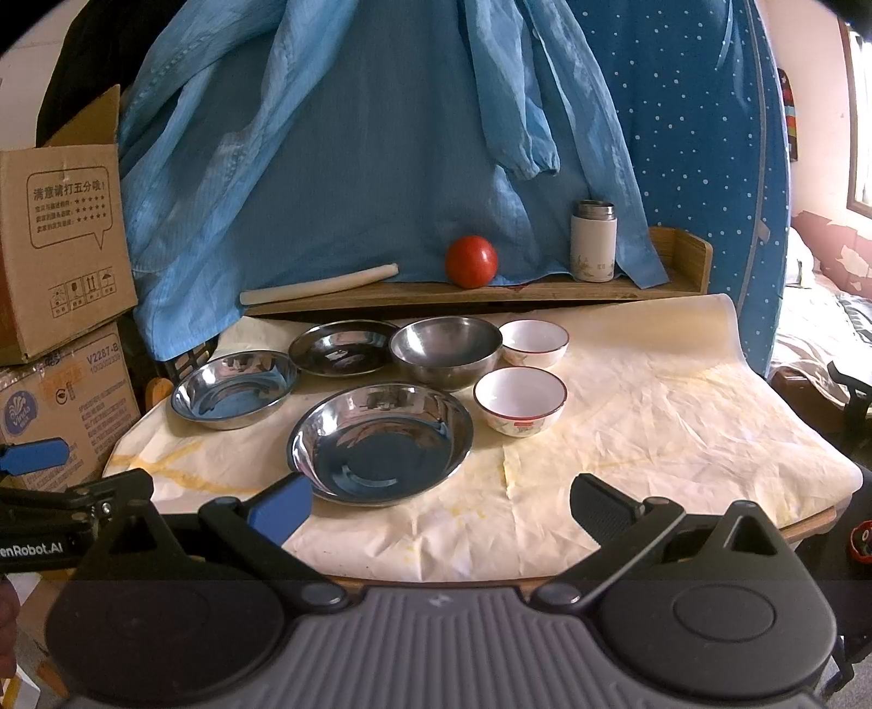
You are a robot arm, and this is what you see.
Q1. Give me the width of the red tomato, please. In centimetres, please.
A1. 6.9 centimetres

Q2. Give the depth of the red tomato relative to the camera. In centimetres, please.
A2. 50.2 centimetres

Q3. Figure out whether the wooden board at pixel (685, 254) or the wide steel dish at pixel (376, 444) is nearer the camera.
A3. The wide steel dish

